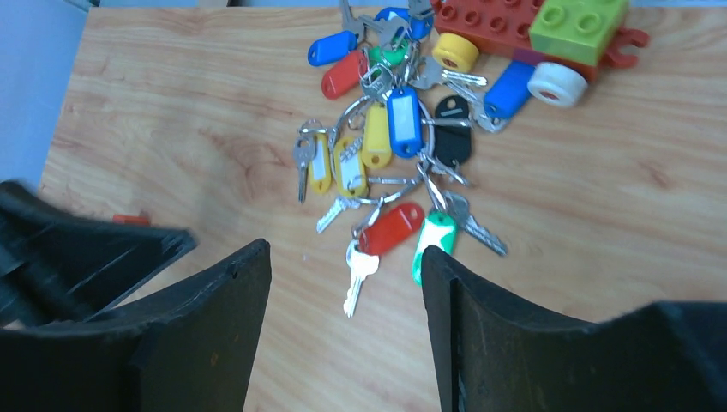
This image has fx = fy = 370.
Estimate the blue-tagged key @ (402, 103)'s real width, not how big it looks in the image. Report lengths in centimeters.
Looks like 2.1 cm.
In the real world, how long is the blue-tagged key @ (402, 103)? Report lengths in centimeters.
Around 4.9 cm long.
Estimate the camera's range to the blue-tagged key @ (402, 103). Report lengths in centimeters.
About 24.7 cm from the camera.
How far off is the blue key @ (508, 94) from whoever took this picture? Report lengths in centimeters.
Its depth is about 21.8 cm.
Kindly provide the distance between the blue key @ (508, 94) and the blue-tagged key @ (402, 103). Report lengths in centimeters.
6.7 cm or so.
